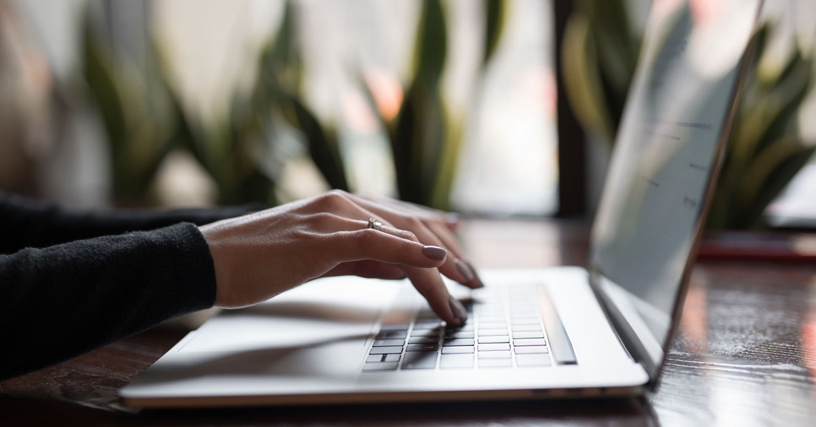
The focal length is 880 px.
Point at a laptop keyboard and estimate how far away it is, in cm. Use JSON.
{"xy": [469, 341], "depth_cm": 43.4}
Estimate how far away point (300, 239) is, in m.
0.467
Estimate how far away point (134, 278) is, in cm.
42.2
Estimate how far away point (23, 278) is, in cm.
40.3
